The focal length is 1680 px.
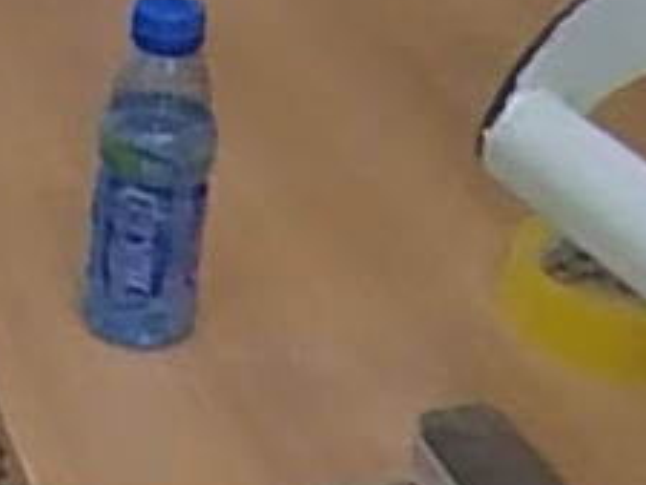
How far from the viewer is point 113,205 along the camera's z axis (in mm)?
967

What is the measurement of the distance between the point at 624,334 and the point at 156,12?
0.342 meters

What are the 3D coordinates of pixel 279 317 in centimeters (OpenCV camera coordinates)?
(-3.1, 5.4, 121.6)

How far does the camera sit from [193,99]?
97.5 centimetres

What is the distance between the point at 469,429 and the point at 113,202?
280 mm

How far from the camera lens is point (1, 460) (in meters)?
1.017

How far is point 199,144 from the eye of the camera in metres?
0.946

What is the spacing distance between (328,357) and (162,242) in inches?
10.51

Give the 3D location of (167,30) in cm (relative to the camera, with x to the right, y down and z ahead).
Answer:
(-8.5, -11.7, 91.9)

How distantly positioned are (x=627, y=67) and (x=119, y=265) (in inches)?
16.32

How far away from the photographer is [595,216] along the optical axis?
634mm

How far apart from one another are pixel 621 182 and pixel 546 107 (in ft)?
0.142

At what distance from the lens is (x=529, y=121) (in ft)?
2.106

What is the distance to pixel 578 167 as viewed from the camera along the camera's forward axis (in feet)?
2.073

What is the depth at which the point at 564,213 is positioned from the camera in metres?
0.629

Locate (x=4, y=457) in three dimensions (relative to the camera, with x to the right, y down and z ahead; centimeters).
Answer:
(-19.4, 13.1, 101.5)

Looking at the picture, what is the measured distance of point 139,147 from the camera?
0.947m
